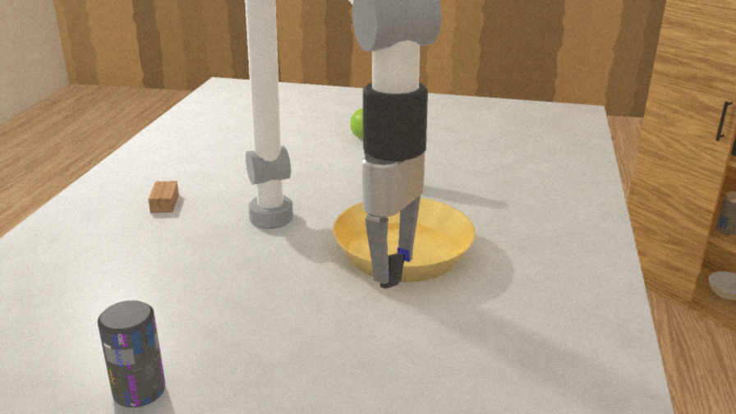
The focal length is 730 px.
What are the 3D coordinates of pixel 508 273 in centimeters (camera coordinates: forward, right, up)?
(118.5, 22.9, -10.9)

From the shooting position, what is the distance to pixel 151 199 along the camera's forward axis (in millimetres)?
1350

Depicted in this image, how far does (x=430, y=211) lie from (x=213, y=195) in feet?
1.415

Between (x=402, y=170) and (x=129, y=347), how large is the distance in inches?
15.71

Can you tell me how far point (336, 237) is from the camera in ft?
3.925

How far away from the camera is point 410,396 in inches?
36.59

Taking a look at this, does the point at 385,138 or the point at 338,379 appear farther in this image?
the point at 338,379

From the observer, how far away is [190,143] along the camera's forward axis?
5.459 feet

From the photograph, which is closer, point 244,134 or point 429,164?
point 429,164

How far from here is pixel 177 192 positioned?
1413 millimetres

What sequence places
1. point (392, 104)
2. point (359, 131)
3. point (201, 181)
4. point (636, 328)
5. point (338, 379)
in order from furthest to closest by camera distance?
point (359, 131)
point (201, 181)
point (636, 328)
point (338, 379)
point (392, 104)

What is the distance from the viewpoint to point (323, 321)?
1069mm

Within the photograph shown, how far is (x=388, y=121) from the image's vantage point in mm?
709

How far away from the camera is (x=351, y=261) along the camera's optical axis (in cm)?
119.2

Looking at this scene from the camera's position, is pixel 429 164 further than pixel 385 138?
Yes

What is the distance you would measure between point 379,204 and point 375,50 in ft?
0.500

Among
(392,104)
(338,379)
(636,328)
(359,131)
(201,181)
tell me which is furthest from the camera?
(359,131)

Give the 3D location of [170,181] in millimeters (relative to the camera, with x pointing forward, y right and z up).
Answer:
(1414, -385, 49)

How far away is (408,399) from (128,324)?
1.172ft

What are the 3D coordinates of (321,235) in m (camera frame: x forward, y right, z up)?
(1.294, -0.083, -0.050)

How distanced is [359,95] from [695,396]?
1.308 meters

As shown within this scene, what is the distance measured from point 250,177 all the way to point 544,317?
0.563 metres

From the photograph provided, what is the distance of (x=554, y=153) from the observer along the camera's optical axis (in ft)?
5.334
